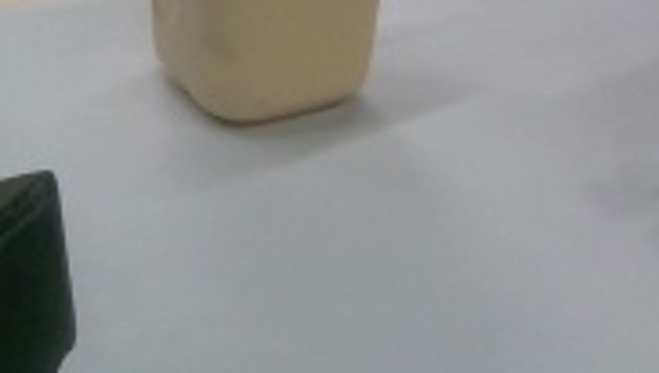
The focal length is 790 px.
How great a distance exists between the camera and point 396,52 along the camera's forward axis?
0.406 metres

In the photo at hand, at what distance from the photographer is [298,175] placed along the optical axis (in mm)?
306

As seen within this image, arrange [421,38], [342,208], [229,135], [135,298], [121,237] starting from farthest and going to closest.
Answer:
1. [421,38]
2. [229,135]
3. [342,208]
4. [121,237]
5. [135,298]

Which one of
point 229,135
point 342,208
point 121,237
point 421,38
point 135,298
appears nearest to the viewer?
point 135,298

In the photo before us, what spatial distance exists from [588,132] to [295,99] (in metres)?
0.136

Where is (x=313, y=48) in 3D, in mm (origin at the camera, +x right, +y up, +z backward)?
(-6, 57, -321)

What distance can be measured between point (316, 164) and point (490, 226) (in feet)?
0.239

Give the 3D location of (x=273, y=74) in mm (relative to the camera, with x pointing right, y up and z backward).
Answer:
(-22, 46, -315)

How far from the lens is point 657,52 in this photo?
43.9 centimetres

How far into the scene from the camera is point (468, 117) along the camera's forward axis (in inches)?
14.02

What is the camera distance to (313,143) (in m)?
0.327

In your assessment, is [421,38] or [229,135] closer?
[229,135]

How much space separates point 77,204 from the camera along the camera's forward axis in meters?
0.281

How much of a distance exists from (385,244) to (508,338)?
5.5 centimetres

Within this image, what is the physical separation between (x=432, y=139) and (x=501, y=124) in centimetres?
3.8

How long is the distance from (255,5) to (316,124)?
65 millimetres

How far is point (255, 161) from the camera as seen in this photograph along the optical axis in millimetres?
312

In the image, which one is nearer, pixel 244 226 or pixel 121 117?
pixel 244 226

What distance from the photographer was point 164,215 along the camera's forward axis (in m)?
0.279

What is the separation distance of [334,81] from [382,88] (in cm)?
3.9

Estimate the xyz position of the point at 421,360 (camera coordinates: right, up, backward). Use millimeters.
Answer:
(27, -51, -232)

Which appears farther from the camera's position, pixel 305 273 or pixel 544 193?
pixel 544 193

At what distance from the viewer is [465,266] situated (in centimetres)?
26.9
